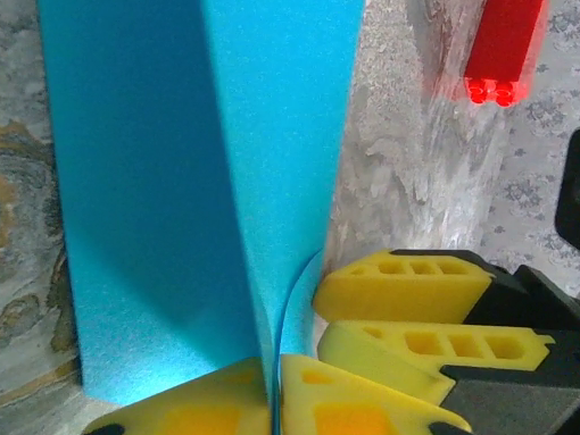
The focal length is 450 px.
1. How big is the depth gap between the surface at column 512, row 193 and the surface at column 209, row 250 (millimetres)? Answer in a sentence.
The surface at column 512, row 193 sits 545 millimetres further back.
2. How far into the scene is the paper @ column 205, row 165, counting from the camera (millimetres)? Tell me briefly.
85 millimetres.
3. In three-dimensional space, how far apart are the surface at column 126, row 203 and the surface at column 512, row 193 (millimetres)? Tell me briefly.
About 655 millimetres apart.
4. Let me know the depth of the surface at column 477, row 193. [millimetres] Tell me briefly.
Roughly 466 millimetres from the viewpoint.
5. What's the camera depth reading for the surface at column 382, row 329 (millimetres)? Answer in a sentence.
The surface at column 382, row 329 sits about 138 millimetres away.
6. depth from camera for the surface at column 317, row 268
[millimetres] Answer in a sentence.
The camera is 163 millimetres from the surface at column 317, row 268.
